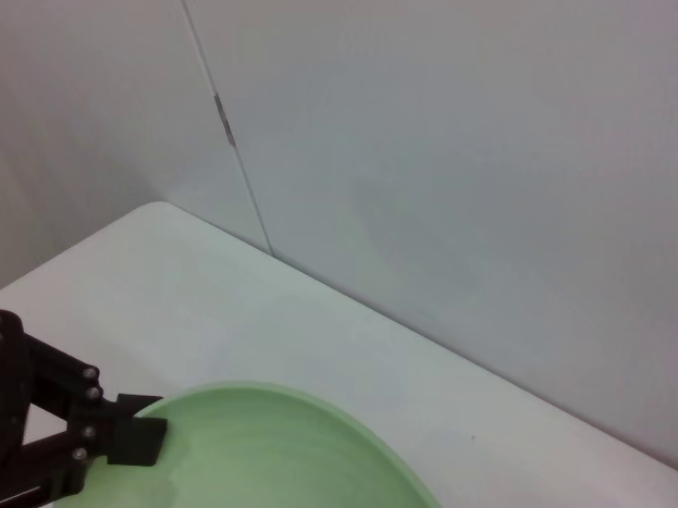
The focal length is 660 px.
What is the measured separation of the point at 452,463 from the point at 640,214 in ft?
0.665

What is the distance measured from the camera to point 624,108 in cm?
27.0

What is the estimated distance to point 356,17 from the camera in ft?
1.151

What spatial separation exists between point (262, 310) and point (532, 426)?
24.7cm

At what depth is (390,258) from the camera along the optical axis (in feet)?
1.553

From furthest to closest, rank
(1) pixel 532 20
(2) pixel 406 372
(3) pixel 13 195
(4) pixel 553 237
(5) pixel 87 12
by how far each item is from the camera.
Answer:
(3) pixel 13 195 > (5) pixel 87 12 > (2) pixel 406 372 > (4) pixel 553 237 > (1) pixel 532 20

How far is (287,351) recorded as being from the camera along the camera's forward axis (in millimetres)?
523

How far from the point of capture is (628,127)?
0.274 m

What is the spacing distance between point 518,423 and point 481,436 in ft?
0.085

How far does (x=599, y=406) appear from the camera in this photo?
1.322ft

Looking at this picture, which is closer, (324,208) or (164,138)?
(324,208)

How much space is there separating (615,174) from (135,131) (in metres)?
0.524

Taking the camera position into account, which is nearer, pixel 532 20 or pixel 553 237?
pixel 532 20

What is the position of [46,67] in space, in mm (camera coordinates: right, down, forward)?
(-338, -215, 772)

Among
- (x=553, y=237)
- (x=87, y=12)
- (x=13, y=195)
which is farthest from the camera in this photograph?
(x=13, y=195)

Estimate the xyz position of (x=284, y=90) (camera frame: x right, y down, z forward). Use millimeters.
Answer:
(-36, -109, 442)

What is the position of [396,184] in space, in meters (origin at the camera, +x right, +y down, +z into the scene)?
(0.036, -0.044, 0.413)

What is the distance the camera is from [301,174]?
49.3cm

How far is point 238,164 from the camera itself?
1.843 feet

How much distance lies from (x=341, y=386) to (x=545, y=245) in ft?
0.654

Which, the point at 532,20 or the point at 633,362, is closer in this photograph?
the point at 532,20

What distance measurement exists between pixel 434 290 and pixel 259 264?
0.714 ft

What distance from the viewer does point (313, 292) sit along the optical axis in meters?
0.575
